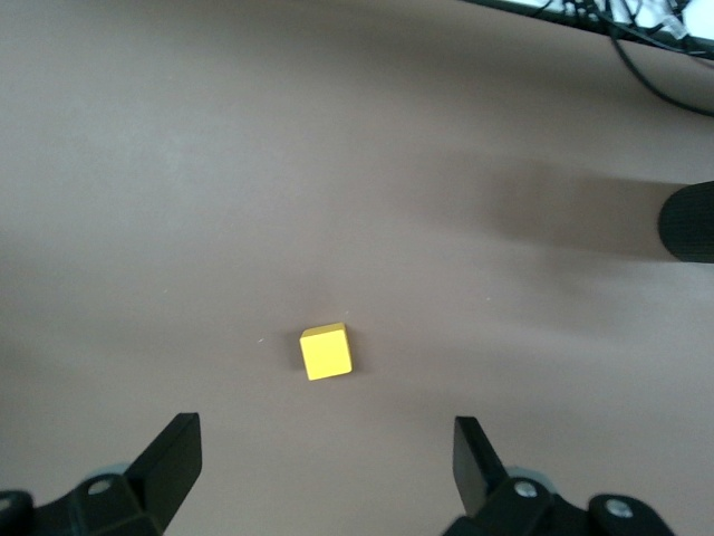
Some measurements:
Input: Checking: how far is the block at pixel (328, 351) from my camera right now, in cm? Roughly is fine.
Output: The block at pixel (328, 351) sits about 48cm away.
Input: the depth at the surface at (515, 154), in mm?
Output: About 516mm from the camera.
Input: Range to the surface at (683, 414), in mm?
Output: 538mm, roughly.
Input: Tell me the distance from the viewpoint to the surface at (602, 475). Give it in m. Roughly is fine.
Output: About 0.54m.
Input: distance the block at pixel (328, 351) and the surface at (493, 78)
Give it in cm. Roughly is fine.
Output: Looks like 37cm.
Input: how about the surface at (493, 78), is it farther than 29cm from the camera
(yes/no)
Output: yes
